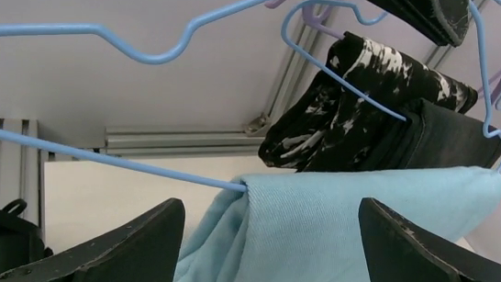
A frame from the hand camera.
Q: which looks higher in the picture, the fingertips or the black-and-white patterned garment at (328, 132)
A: The black-and-white patterned garment at (328, 132).
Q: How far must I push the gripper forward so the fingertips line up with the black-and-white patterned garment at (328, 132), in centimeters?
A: Around 19.1 cm.
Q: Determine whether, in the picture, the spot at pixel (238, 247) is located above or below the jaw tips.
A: Below.
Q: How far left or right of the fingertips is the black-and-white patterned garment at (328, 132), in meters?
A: 0.056 m right.
